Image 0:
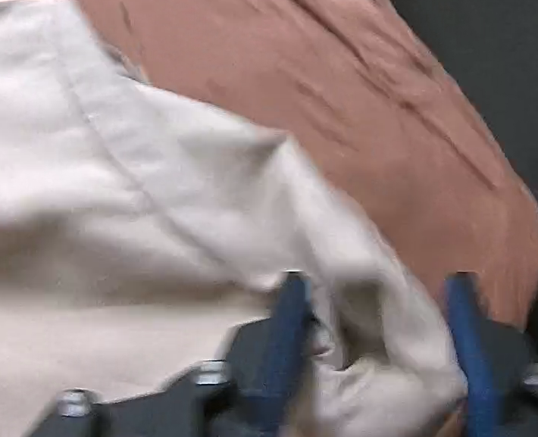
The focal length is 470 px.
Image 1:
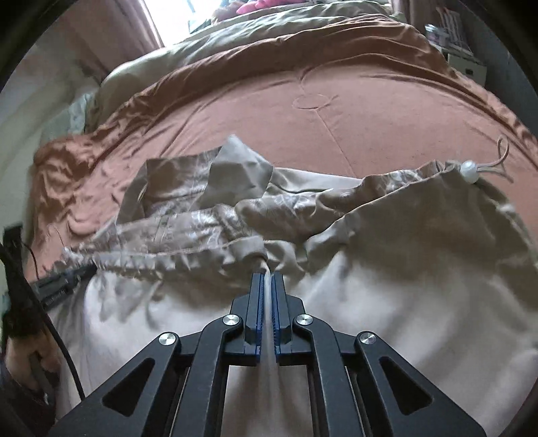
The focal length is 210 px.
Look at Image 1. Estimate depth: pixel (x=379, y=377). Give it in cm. Looking through the camera, pixel (x=379, y=377) is about 4.6 cm away.
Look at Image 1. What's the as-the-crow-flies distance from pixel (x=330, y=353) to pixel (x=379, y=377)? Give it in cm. The vector from pixel (x=330, y=353) to pixel (x=379, y=377) has a length of 2.0 cm.
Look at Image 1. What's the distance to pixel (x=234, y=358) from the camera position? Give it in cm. From where the picture was taken, pixel (x=234, y=358) is about 6.7 cm away.
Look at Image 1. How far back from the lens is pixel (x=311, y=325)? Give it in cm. The depth at pixel (x=311, y=325) is 7.6 cm.
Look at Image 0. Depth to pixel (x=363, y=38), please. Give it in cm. From where the picture was taken, pixel (x=363, y=38) is about 51.4 cm away.
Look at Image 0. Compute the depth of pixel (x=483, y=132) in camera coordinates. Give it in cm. In camera coordinates, pixel (x=483, y=132) has a depth of 57.8 cm.
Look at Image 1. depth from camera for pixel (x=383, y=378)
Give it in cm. The range from the camera to pixel (x=383, y=378) is 4.5 cm.
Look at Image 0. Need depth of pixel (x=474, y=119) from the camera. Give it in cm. Seen from the camera, pixel (x=474, y=119) lies at a depth of 57.3 cm.
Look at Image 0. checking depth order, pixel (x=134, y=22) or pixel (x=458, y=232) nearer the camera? Of pixel (x=134, y=22) and pixel (x=458, y=232), the camera is closer to pixel (x=134, y=22).
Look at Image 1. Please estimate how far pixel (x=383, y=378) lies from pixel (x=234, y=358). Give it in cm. As the crow flies, pixel (x=383, y=378) to pixel (x=234, y=358) is 5.5 cm.
